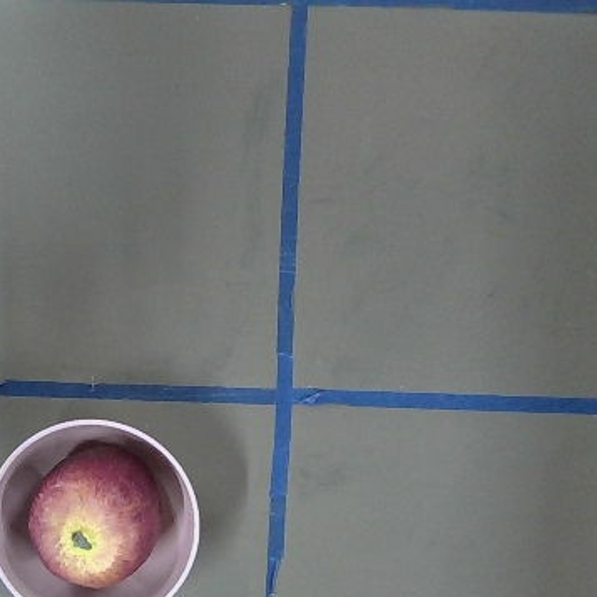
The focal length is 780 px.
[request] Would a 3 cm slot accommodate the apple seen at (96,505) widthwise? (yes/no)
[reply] No.
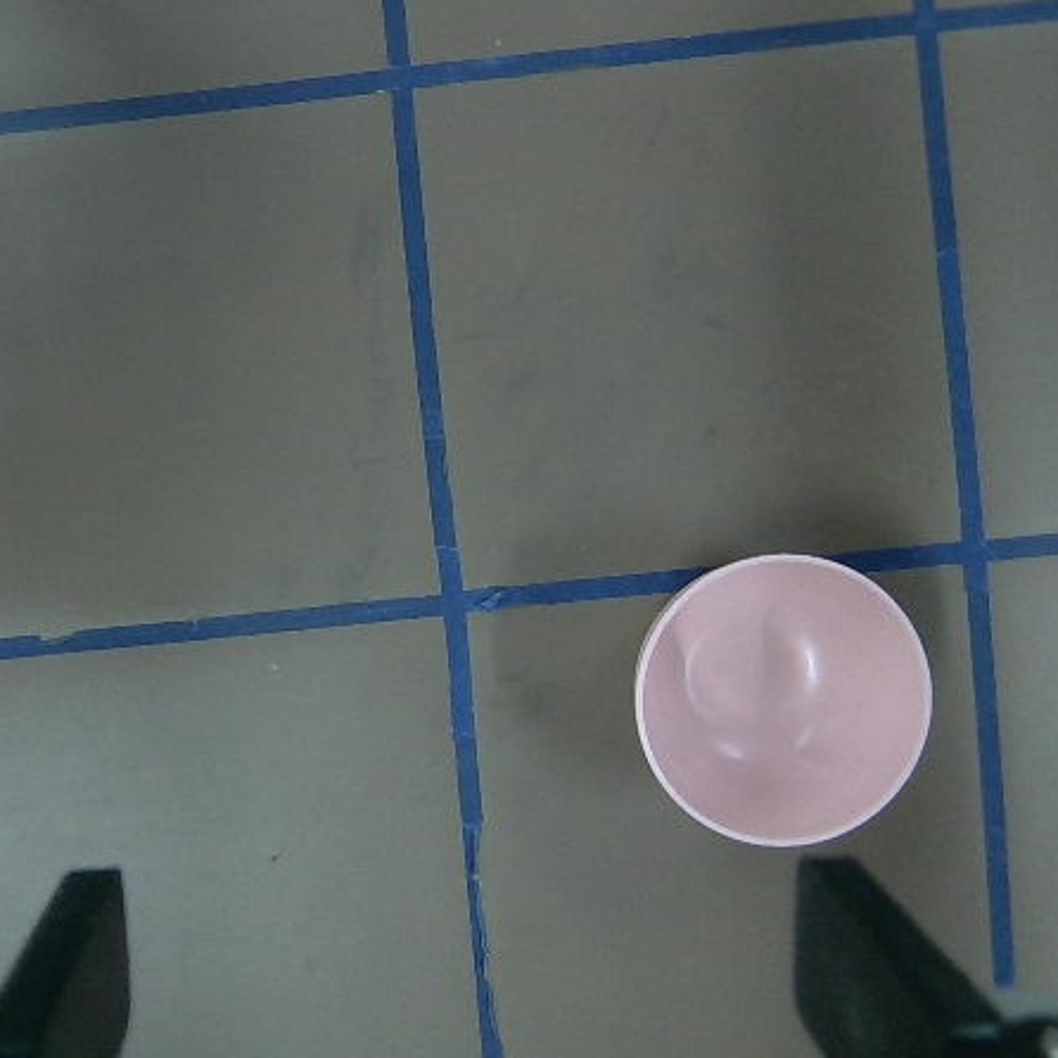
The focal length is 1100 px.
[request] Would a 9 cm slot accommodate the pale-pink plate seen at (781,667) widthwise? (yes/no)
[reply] No.
